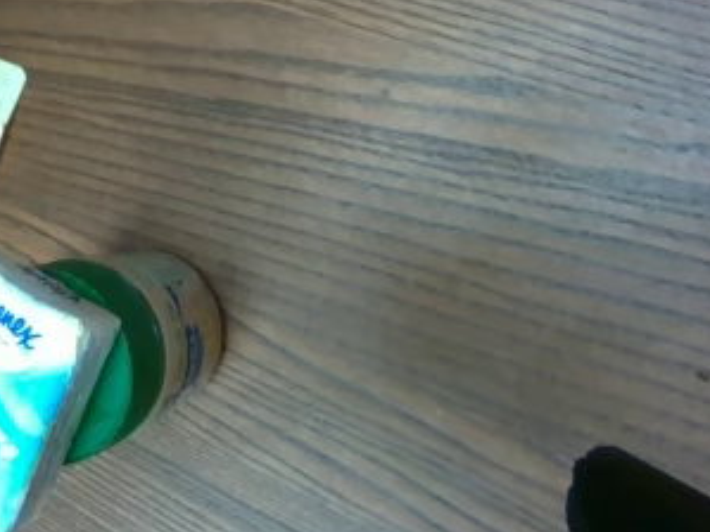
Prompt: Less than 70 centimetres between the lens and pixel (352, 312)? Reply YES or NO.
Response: YES

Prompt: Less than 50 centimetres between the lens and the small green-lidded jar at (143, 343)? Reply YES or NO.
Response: YES

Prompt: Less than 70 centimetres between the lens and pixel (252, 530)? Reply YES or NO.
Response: YES

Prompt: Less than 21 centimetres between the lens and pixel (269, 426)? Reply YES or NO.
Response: NO

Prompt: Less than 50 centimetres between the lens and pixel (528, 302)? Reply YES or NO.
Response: YES

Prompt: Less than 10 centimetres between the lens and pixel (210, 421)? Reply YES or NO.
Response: NO

